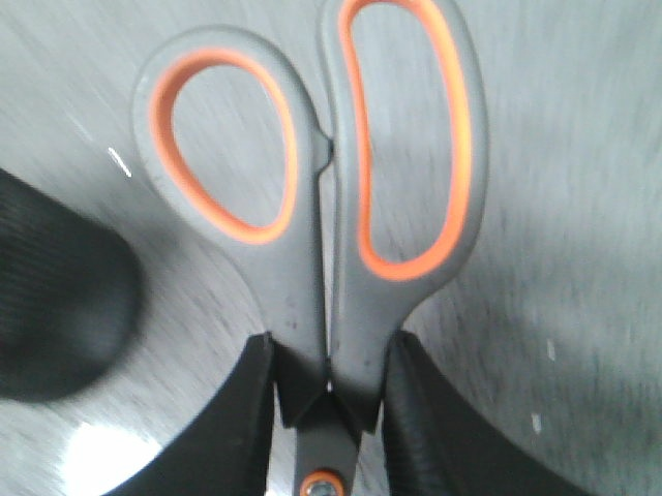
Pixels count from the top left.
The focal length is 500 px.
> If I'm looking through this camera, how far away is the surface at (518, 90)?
24.4 centimeters
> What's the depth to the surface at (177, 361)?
22.0 centimeters
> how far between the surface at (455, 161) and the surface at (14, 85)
26.5 centimeters
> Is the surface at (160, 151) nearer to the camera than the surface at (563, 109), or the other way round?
the surface at (160, 151)
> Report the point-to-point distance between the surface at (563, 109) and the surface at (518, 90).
2.2 centimeters
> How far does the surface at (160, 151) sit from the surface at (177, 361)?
14.9 centimeters
